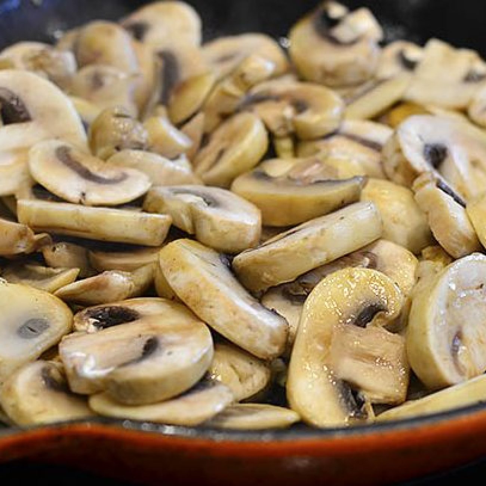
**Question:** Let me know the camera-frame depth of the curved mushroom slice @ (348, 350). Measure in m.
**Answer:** 0.323

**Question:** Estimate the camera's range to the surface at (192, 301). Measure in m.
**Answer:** 0.318

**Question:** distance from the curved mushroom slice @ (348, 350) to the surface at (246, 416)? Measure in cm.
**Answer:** 3.6

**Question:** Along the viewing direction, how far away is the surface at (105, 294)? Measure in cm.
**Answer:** 33.3

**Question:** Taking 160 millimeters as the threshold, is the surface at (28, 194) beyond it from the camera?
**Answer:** yep

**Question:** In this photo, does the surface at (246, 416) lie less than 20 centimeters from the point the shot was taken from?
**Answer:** nope

